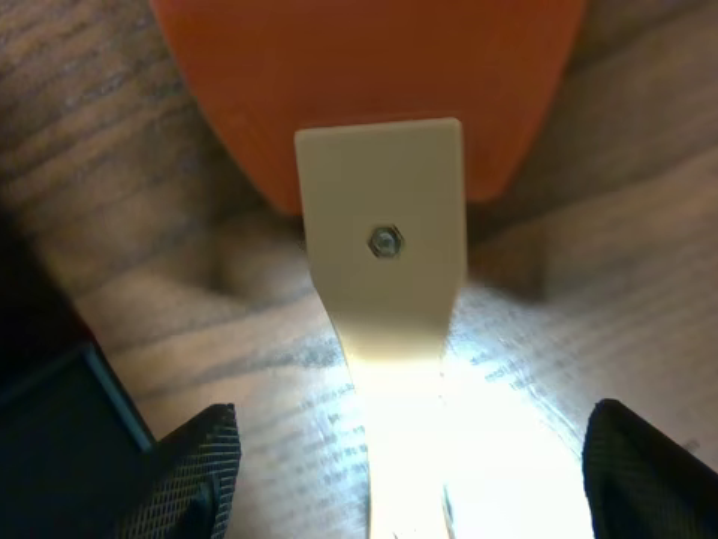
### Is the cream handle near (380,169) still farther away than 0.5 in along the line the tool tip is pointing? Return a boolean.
true

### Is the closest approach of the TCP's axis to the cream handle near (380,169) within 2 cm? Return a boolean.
false

